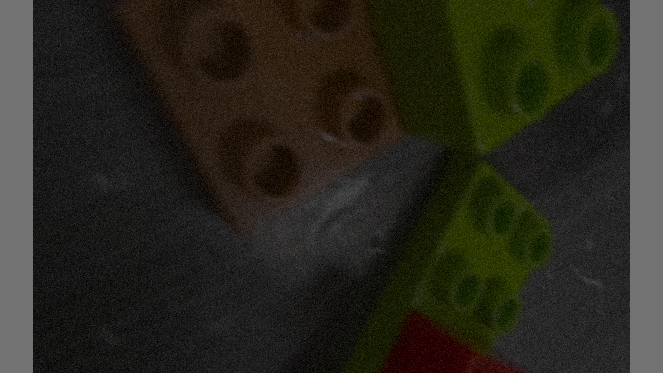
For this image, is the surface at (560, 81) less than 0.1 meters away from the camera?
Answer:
Yes
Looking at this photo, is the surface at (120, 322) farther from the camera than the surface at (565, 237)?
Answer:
No
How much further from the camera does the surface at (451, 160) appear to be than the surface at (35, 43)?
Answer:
About 0.033 meters
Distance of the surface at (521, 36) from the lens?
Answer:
About 0.070 meters
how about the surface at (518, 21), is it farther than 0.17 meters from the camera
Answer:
No
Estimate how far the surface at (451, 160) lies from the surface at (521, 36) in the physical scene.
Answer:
About 0.037 meters
